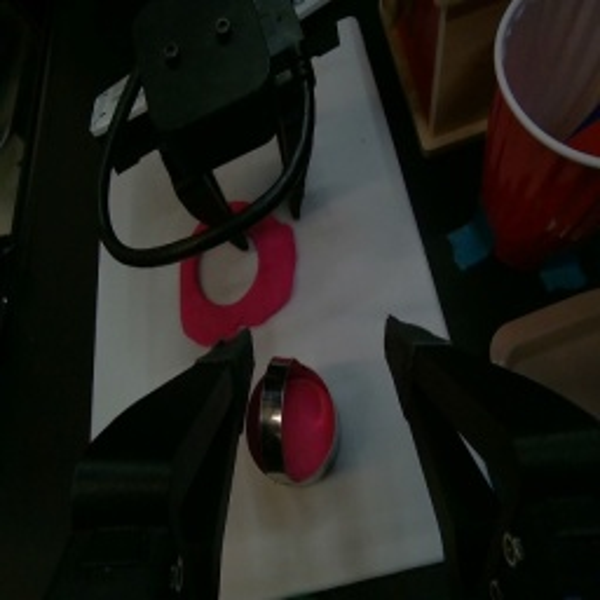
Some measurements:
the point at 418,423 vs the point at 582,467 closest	The point at 582,467
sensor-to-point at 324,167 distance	305 millimetres
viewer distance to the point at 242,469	244 millimetres
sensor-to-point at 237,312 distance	281 millimetres
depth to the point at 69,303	327 millimetres
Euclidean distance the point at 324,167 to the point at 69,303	244 millimetres
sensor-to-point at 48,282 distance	341 millimetres
